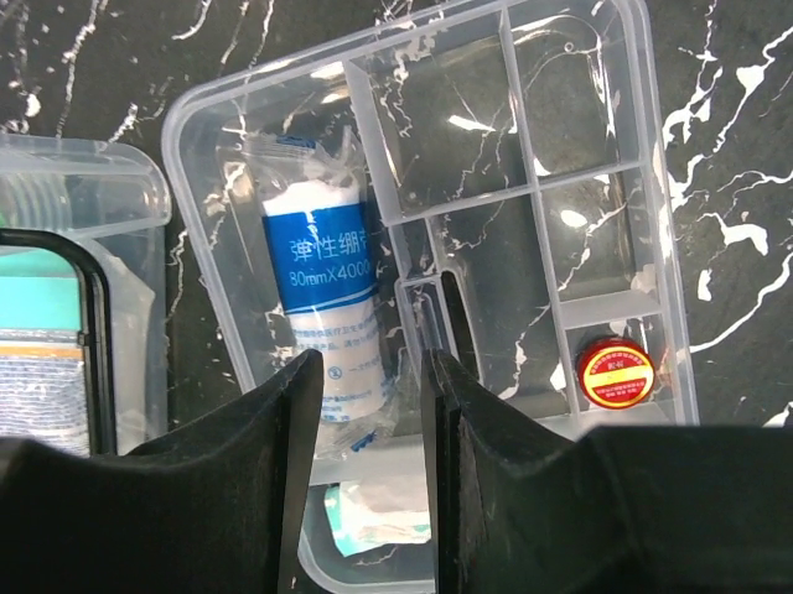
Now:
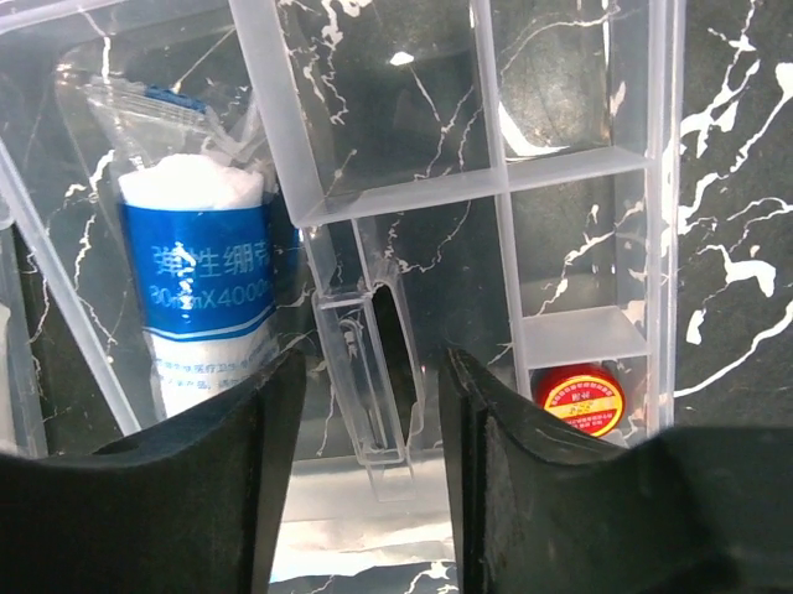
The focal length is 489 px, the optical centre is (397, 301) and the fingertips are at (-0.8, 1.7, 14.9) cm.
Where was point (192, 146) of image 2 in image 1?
[309, 173]
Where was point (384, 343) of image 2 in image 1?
[450, 312]
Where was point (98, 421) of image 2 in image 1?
[208, 390]
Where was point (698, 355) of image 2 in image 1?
[710, 311]
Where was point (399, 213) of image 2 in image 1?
[458, 211]
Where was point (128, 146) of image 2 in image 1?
[269, 174]
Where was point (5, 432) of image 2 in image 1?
[137, 401]
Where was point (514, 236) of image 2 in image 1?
[546, 224]
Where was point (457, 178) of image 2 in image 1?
[499, 178]
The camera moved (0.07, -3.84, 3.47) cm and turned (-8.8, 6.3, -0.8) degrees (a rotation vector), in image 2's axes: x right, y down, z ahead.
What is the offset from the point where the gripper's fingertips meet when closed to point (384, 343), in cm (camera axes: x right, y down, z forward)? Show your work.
Same point in image 1: (450, 312)
Lens distortion: small
With the camera's turn undone = (450, 312) rotated by (8.8, -6.3, 0.8) degrees = (397, 237)
Shift in y = 237 - 343 = -106 px
Pixels from centre = 237 - 301 = -64 px
Depth = (focal length * move down - pixels from centre * move ahead) / shift = (489 * (-3.84) - (-64) * 3.47) / (-106) = (-1877.76 - (-222.08)) / (-106) = -1655.68 / (-106) = 15.6 cm
Right of the camera = (x - centre x) * depth / focal length = (384 - 397) * 15.6 / 489 = -0.4 cm
Down from the camera = (y - centre y) * depth / focal length = (343 - 301) * 15.6 / 489 = 1.3 cm
From the fingertips = (right, down, depth) - fingertips = (-0.4, 1.3, 15.6) - (-0.8, 1.7, 14.9) = (0.4, -0.4, 0.7) cm
Between the fingers? maybe
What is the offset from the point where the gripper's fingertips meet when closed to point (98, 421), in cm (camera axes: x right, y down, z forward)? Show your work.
Same point in image 1: (208, 390)
Lens distortion: small
With the camera's turn undone = (208, 390) rotated by (8.8, -6.3, 0.8) degrees = (146, 313)
Shift in y = 313 - 421 = -108 px
Pixels from centre = 313 - 301 = 12 px
Depth = (focal length * move down - pixels from centre * move ahead) / shift = (489 * (-3.84) - 12 * 3.47) / (-108) = (-1877.76 - 41.64) / (-108) = -1919.4 / (-108) = 17.8 cm
Right of the camera = (x - centre x) * depth / focal length = (98 - 397) * 17.8 / 489 = -10.9 cm
Down from the camera = (y - centre y) * depth / focal length = (421 - 301) * 17.8 / 489 = 4.4 cm
From the fingertips = (right, down, depth) - fingertips = (-10.9, 4.4, 17.8) - (-0.8, 1.7, 14.9) = (-10.1, 2.7, 2.9) cm
Between the fingers? no
